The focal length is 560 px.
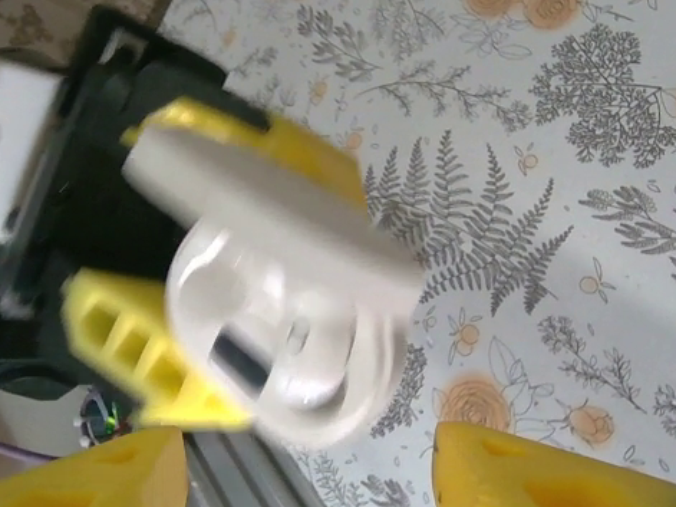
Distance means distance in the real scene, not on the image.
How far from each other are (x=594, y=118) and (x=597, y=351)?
0.386 ft

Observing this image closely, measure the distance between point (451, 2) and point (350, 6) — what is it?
0.284 feet

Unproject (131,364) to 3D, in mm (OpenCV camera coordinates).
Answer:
(-52, 28, 138)

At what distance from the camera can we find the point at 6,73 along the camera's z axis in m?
0.14

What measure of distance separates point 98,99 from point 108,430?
1.407 feet

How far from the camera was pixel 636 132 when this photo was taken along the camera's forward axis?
28.0 centimetres

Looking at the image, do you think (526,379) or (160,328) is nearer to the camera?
(160,328)

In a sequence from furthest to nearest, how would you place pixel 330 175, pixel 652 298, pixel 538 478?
1. pixel 652 298
2. pixel 330 175
3. pixel 538 478

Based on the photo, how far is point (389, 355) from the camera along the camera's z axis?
4.16 inches

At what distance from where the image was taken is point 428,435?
1.051 ft

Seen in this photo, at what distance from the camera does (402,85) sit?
0.37 m

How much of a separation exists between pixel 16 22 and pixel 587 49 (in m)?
0.56

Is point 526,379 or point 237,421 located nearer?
point 237,421

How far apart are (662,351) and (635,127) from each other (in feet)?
0.35

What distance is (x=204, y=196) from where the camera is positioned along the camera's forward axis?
0.08m

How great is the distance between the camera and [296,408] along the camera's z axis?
113mm

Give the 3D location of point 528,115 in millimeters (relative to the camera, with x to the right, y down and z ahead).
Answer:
(106, -77, 315)

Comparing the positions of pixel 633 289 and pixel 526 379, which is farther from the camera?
pixel 526 379

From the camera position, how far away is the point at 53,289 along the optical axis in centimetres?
14.9

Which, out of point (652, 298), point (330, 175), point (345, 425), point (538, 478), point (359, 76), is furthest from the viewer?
point (359, 76)

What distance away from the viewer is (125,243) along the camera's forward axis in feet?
0.55

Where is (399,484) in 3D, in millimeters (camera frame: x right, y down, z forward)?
(35, 132, 326)

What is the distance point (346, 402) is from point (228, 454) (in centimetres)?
33.9
